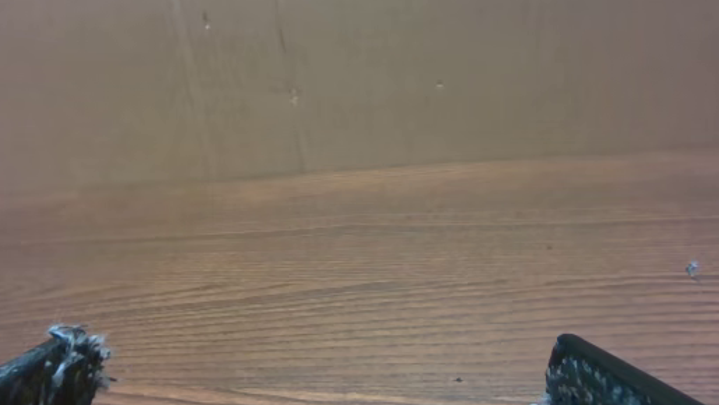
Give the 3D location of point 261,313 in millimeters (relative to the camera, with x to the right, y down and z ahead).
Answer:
(-85, 96, 392)

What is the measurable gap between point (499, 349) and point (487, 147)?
0.34 meters

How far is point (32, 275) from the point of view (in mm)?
487

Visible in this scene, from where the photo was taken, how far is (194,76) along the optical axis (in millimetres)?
607

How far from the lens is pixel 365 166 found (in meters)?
0.64

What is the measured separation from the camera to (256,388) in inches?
12.62

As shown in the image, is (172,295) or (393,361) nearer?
(393,361)

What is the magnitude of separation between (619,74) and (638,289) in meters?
0.30

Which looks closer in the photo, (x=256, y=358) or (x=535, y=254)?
(x=256, y=358)

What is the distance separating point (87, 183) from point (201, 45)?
315 mm

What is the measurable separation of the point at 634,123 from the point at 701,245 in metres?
0.23

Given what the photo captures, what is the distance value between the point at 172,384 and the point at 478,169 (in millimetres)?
430

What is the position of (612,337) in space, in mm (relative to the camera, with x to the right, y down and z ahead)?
(176, 94, 329)

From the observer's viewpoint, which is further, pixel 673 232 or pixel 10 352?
pixel 673 232

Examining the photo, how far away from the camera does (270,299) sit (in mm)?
406

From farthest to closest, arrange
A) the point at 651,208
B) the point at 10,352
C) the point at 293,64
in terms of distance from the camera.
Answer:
the point at 293,64, the point at 651,208, the point at 10,352

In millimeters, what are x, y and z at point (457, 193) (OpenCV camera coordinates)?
(115, -11, 545)

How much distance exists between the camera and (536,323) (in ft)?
1.14

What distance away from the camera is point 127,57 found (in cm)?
60.3

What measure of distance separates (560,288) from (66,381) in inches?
14.61

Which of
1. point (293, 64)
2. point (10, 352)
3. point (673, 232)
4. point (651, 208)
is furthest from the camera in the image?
point (293, 64)

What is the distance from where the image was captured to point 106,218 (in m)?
0.60

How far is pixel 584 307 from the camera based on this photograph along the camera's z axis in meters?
0.36
